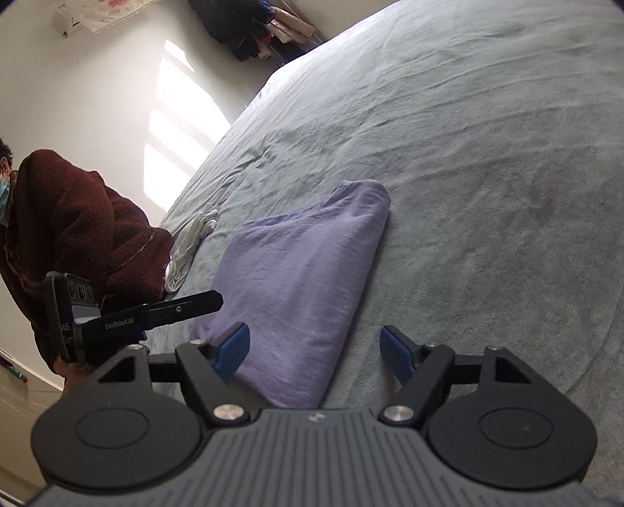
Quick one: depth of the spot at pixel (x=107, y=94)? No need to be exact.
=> It's 137 cm away.
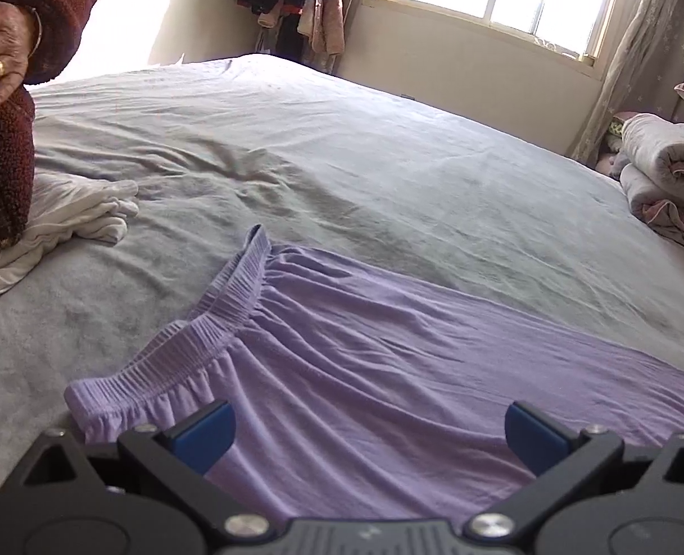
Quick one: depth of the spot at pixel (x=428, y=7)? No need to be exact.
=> It's 212 cm away.
